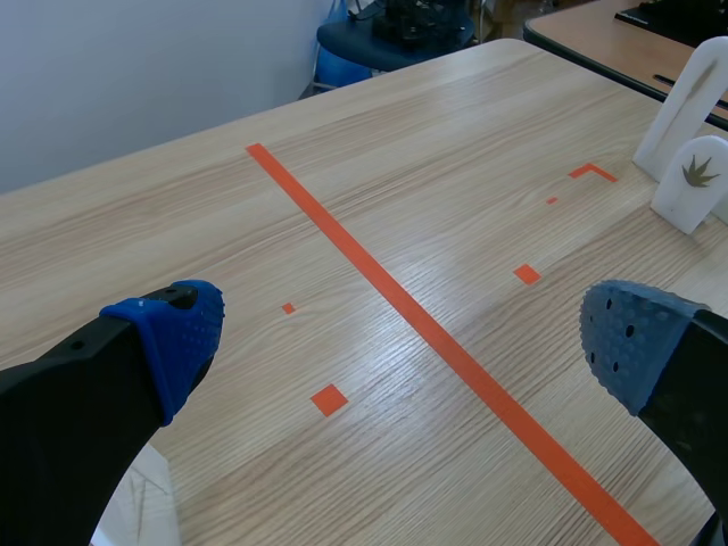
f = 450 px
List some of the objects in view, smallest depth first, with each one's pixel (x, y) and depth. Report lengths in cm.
dark blue chair: [352, 40], 151.3 cm
blue plastic bag: [331, 69], 179.4 cm

